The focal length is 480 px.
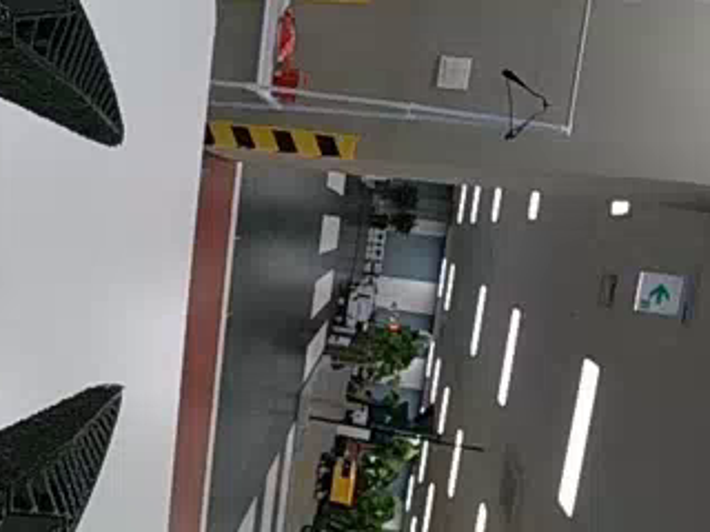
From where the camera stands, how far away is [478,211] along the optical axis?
34.097 ft

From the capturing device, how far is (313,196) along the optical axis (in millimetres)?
5903

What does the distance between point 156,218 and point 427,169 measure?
6.425ft

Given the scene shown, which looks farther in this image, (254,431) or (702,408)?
(254,431)

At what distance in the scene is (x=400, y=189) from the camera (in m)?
13.291

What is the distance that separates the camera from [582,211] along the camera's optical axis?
4.729m

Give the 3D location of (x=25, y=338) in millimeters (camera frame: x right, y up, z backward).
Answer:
(-208, -46, -285)

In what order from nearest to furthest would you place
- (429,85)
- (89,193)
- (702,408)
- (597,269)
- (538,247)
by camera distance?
1. (89,193)
2. (429,85)
3. (702,408)
4. (597,269)
5. (538,247)

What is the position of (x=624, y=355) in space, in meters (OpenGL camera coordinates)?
(1.882, -0.632, -3.533)

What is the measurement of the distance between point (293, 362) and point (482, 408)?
130.37 inches

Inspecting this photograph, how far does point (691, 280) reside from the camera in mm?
2894

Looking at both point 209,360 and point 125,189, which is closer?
point 125,189

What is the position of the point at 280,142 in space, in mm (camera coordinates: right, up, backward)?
(-327, 537, -2074)

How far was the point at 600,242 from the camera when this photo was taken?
13.913 feet

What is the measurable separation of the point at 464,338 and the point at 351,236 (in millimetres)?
3174

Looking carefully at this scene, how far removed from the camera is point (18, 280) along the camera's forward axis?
0.273 metres

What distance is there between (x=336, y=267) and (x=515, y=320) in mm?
3434

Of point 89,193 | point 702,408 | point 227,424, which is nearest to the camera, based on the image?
point 89,193

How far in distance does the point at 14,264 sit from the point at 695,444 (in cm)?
323.2

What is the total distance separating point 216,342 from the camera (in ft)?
9.952

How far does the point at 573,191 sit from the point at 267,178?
2.285 meters

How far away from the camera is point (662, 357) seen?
10.054 feet

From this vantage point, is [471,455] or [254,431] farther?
[471,455]
